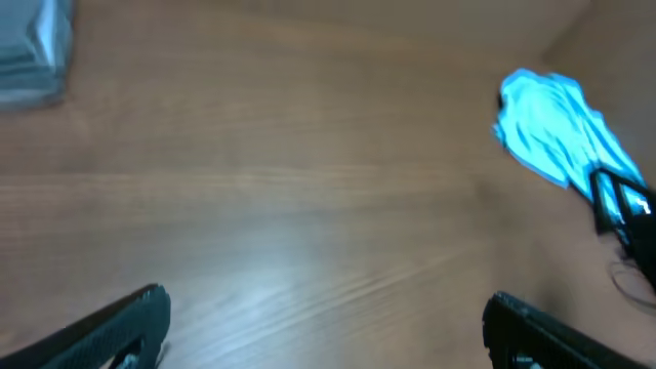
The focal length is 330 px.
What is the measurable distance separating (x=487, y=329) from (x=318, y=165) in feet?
1.332

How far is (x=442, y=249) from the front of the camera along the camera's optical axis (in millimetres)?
483

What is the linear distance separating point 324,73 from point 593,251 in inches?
23.02

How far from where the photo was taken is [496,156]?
0.648 meters

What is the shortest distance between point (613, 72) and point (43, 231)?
1177 mm

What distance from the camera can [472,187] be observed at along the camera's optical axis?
576 millimetres

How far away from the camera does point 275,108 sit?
521 millimetres

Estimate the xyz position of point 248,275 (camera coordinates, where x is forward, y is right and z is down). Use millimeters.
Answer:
(374, -90, 101)

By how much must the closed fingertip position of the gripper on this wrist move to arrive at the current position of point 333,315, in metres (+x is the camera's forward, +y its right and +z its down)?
(0.286, 0.006, 0.116)

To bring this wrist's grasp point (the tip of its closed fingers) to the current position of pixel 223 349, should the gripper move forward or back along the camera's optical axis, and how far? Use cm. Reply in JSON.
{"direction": "forward", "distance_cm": 23.3}

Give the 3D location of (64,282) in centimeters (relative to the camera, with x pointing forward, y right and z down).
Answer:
(31.3, -25.1, 9.2)

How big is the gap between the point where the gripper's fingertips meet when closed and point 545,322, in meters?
0.054

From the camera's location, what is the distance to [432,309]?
0.428 m

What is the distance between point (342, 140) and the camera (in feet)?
1.742

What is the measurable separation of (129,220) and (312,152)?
252mm

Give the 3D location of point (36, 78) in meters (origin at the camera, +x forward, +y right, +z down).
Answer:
(0.366, -0.324, -0.118)

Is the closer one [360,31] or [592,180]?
[592,180]

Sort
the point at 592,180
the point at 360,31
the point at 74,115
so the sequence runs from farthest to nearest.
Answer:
1. the point at 360,31
2. the point at 74,115
3. the point at 592,180

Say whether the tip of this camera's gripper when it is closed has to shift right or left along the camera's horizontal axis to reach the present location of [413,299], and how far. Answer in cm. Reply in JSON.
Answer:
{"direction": "right", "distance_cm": 10.9}

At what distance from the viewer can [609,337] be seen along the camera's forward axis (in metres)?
0.501

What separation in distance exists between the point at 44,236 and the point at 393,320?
1.262 ft

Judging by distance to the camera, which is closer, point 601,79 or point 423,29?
point 423,29

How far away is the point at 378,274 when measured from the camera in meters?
0.428

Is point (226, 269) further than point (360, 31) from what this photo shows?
No

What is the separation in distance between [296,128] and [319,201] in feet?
0.420

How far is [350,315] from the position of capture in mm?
388

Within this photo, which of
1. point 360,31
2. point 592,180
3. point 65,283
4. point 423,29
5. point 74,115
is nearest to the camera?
point 65,283
